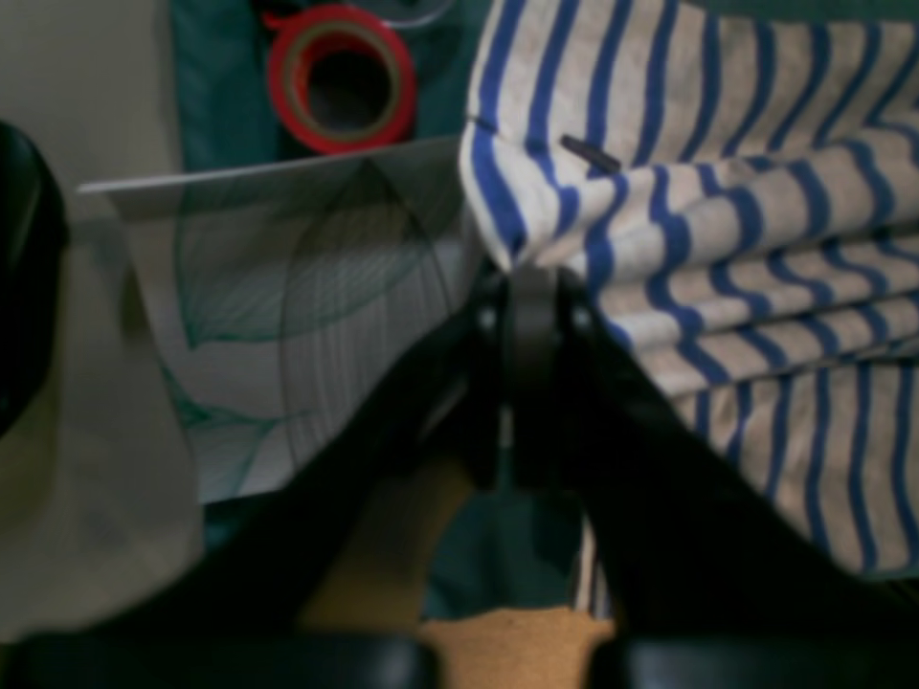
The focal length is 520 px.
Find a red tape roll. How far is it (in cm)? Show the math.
Pixel: (332, 30)
Edge pixels: (268, 87), (413, 69)
Apparent span = √((413 - 268)² + (87 - 69)²) = 146 px
True span ≈ 5.1 cm
Distance = focal length · true span / apparent span = 520 · 5.1 / 146 = 18.2 cm
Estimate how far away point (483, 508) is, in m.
0.213
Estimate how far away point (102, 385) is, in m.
0.194
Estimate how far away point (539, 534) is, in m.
0.216
